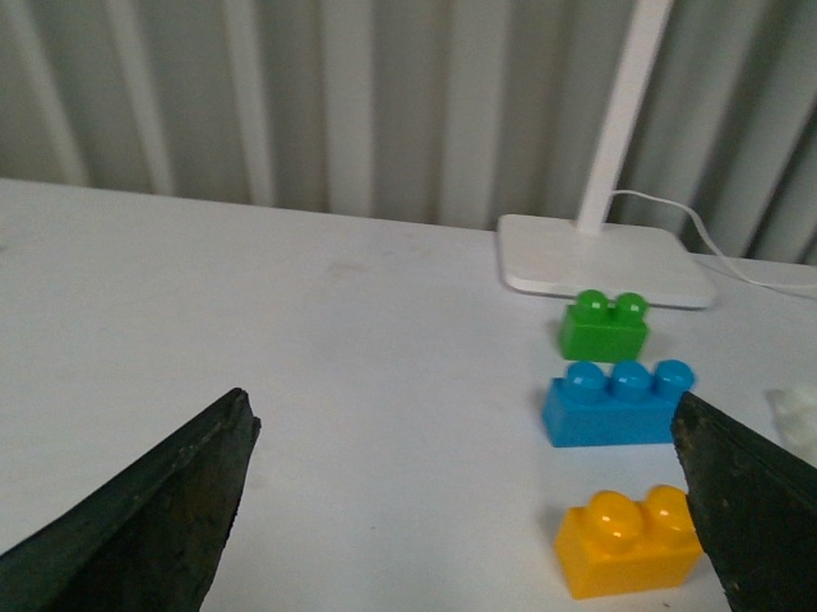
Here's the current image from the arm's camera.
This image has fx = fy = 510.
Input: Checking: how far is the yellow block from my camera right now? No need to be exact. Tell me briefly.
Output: The depth is 24cm.
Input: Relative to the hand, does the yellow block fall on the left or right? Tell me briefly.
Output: Right, no doubt.
